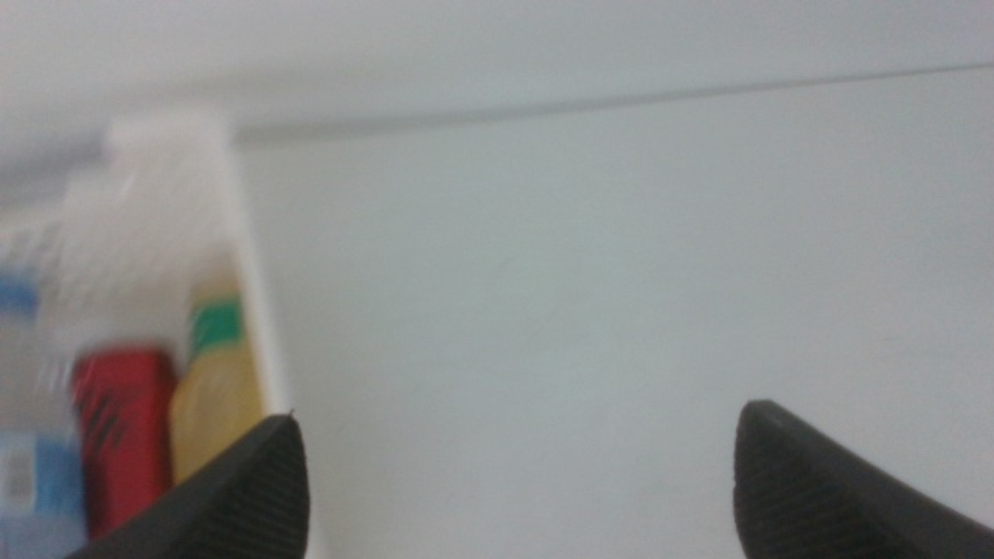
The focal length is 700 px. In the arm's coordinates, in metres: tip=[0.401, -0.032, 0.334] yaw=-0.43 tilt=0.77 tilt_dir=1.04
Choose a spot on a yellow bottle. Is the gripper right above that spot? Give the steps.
Yellow bottle: at (216, 395)
Going straight down, the gripper lands at: (466, 533)
Gap right in the image ~ -0.137 m
Gap up in the image ~ 0.076 m
Image right, in the arm's axes = (cos(yaw), sin(yaw)) = (cos(-0.43), sin(-0.43)) = (0.909, -0.417)
Image up, in the arm's axes = (-sin(yaw), cos(yaw)) = (0.417, 0.909)
Move = gap right * image right + gap up * image up = -0.137 * (0.909, -0.417) + 0.076 * (0.417, 0.909) = (-0.093, 0.126) m
New position = tip + move = (0.401, -0.032) + (-0.093, 0.126) = (0.308, 0.094) m
Distance to move = sqrt((-0.093)**2 + 0.126**2) = 0.157 m
Lined up (within 0.02 m)? 0.157 >= 0.02, so no
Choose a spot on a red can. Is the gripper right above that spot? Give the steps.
Red can: at (126, 435)
Going straight down, the gripper lands at: (466, 533)
Gap right in the image ~ -0.180 m
Gap up in the image ~ 0.055 m
Image right, in the arm's axes = (cos(yaw), sin(yaw)) = (cos(-0.43), sin(-0.43)) = (0.909, -0.417)
Image up, in the arm's axes = (-sin(yaw), cos(yaw)) = (0.417, 0.909)
Move = gap right * image right + gap up * image up = -0.180 * (0.909, -0.417) + 0.055 * (0.417, 0.909) = (-0.141, 0.125) m
New position = tip + move = (0.401, -0.032) + (-0.141, 0.125) = (0.260, 0.093) m
Distance to move = sqrt((-0.141)**2 + 0.125**2) = 0.188 m
Lined up (within 0.02 m)? 0.188 >= 0.02, so no
